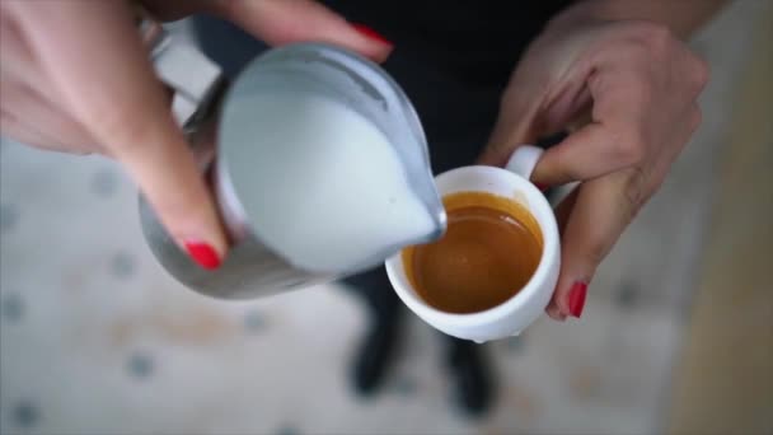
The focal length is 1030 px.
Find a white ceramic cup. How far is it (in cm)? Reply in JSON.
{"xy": [539, 280], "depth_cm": 41.2}
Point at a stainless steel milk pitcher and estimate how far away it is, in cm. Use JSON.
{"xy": [277, 75], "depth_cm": 37.0}
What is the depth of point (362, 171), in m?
0.39
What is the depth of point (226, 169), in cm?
34.6
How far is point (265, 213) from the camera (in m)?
0.36
